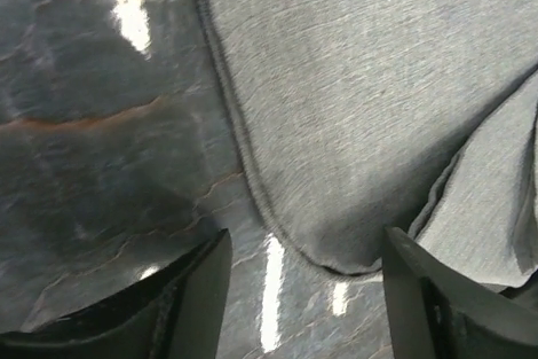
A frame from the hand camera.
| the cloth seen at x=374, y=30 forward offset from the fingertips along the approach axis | 0.06 m |
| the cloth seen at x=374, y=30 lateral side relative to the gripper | right |
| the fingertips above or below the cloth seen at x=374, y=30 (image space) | below |
